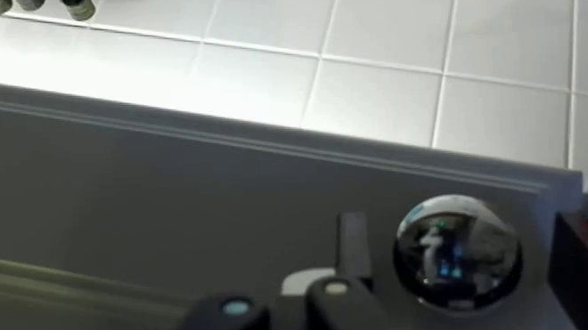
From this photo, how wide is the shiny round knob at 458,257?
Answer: Approx. 3.3 centimetres.
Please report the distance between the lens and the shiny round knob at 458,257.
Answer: Approx. 16.9 centimetres.
